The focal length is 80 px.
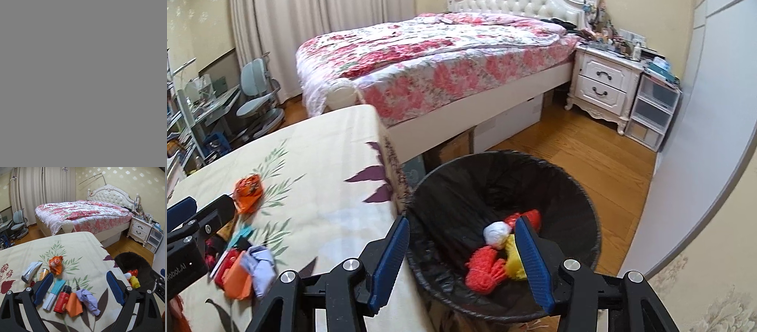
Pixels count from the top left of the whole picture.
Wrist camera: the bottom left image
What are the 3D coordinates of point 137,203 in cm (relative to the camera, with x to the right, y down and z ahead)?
(142.5, -118.4, 137.7)

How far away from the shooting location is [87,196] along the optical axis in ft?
8.38

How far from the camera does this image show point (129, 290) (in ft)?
0.20

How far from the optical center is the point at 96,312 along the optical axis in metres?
0.12

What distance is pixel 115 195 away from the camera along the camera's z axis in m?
1.75

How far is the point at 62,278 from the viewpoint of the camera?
20.0 cm

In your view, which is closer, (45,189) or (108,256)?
(108,256)

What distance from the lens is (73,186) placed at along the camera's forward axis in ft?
8.00

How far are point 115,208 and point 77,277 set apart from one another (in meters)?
1.74

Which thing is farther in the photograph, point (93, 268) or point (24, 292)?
point (93, 268)

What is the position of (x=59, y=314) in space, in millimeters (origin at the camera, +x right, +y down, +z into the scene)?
(-48, 144, 122)

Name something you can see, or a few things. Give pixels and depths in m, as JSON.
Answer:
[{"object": "bed", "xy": [85, 215], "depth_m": 0.751}, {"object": "desk chair", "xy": [17, 224], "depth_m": 1.712}, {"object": "crumpled orange wrapper", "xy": [55, 264], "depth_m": 0.195}, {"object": "flowered tablecloth", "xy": [14, 258], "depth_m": 0.250}, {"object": "crumpled lilac tissue", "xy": [87, 299], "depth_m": 0.138}, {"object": "orange paper", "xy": [74, 305], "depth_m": 0.134}]

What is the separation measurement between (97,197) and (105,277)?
2.84 metres

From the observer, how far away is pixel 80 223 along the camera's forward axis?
67.3 cm

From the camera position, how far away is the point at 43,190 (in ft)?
6.10

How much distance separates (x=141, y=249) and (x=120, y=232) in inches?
26.37

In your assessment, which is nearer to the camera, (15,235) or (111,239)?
(111,239)

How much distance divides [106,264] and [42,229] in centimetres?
161.1
